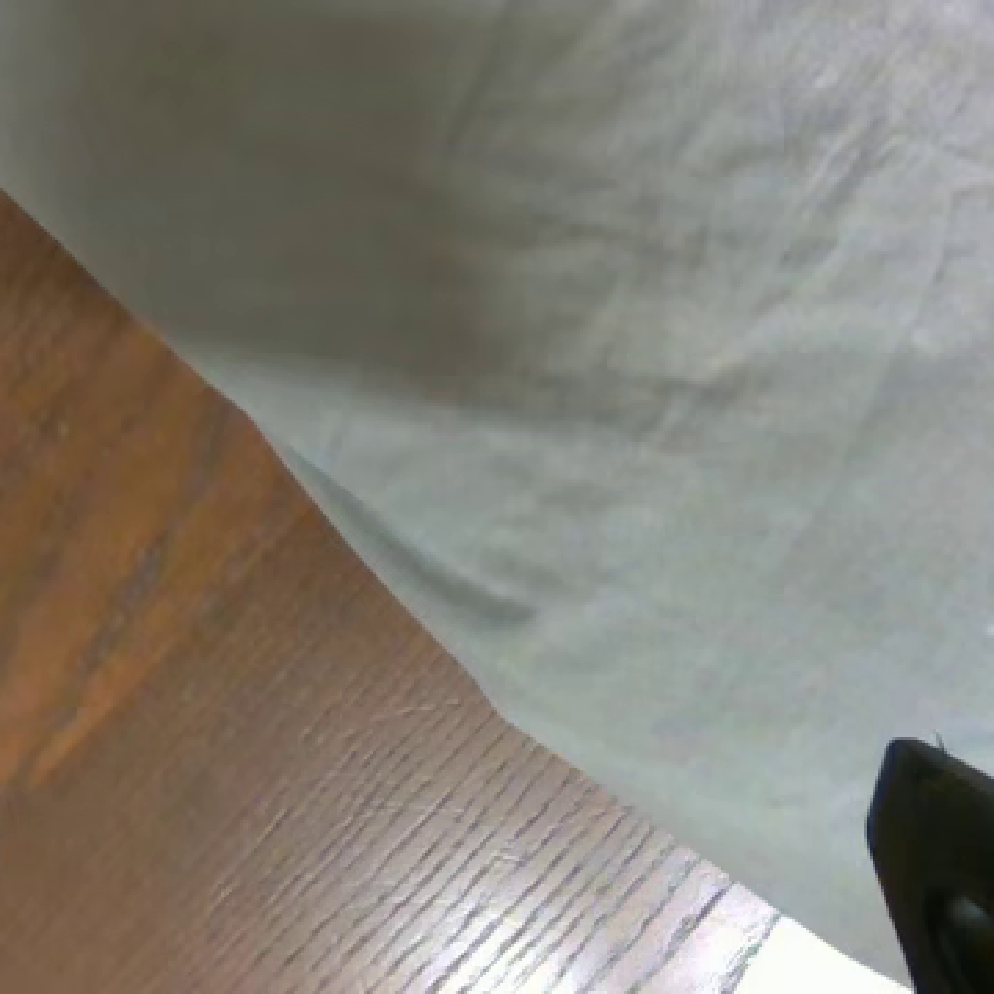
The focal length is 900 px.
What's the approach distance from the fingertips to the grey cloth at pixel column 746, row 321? 11.2 centimeters
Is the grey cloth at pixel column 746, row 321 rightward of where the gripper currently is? yes
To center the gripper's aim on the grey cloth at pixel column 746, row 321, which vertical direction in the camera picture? up
